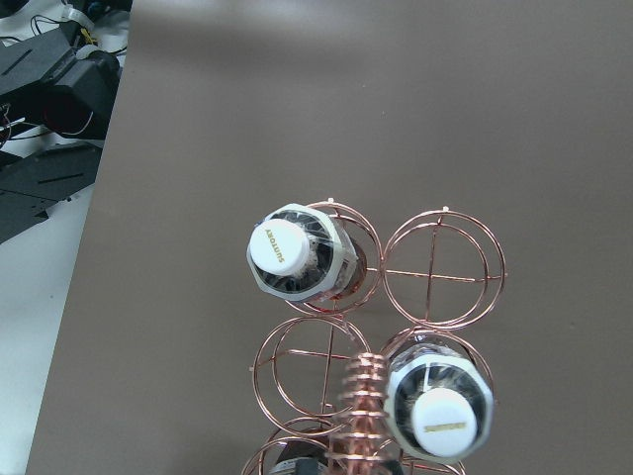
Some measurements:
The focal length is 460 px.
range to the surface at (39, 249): 658 mm
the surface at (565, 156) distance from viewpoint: 497 mm
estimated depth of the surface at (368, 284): 511 mm
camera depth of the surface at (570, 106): 500 mm
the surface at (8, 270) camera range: 662 mm
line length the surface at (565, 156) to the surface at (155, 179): 461 mm
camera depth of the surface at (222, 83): 541 mm
